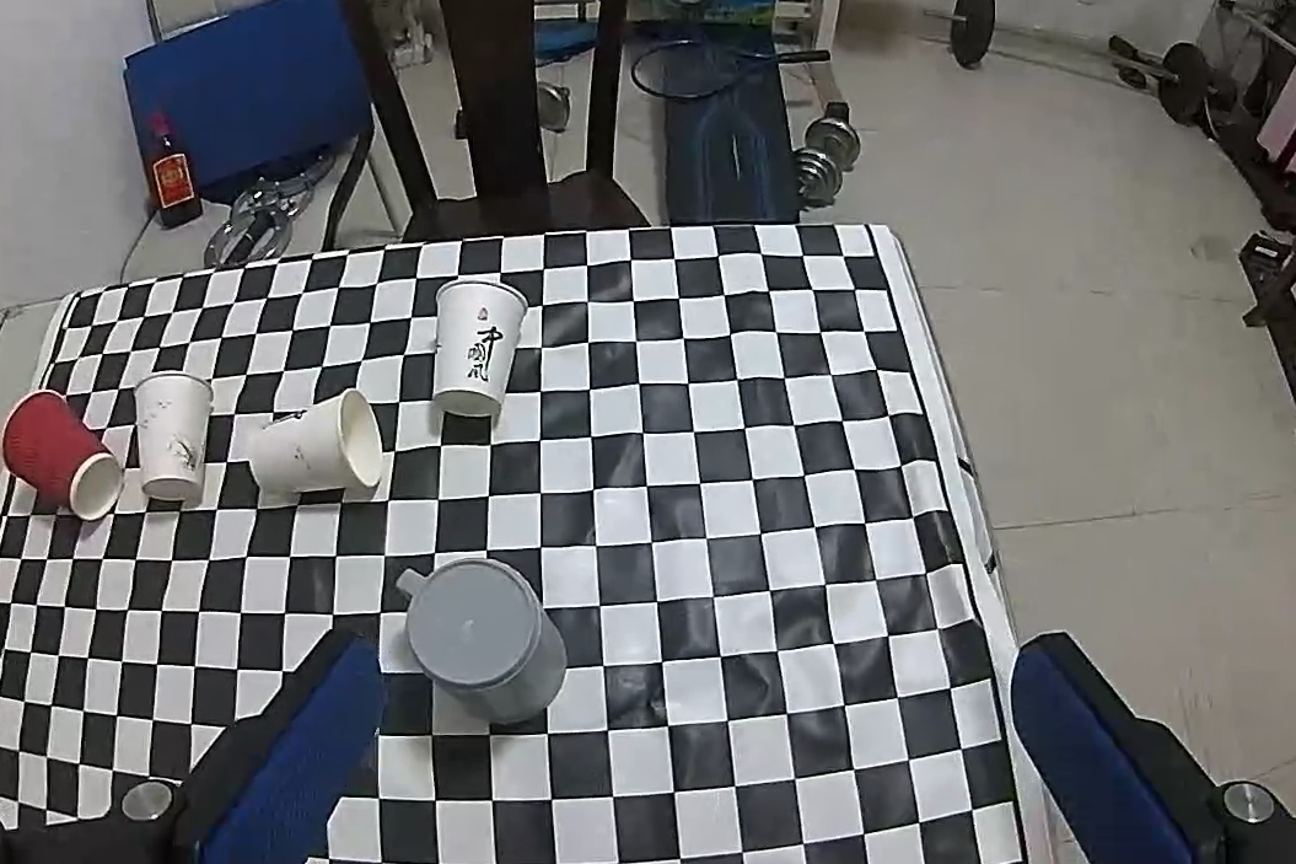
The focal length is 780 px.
Which side of the frame, left or right, would you cut away to lose the white cup at [478, 316] while keeping the red paper cup at [55, 455]? Right
If the white cup at [478, 316] started tipping sideways toward the red paper cup at [55, 455], which side of the white cup at [478, 316], left or right as the camera sees it, would need a brace? Left
In a top-to-bottom list of what's in the photo, would the red paper cup at [55, 455] be placed ahead of the white cup at [478, 316]? No
